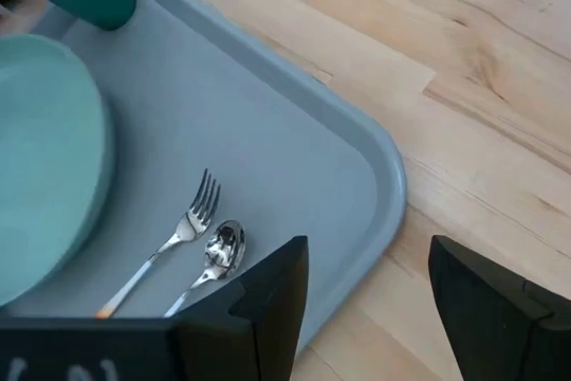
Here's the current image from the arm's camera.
The plate at (52, 126) is at a depth of 14 in.
The TCP must translate sideways to align with the plate at (52, 126), by 13 in left.
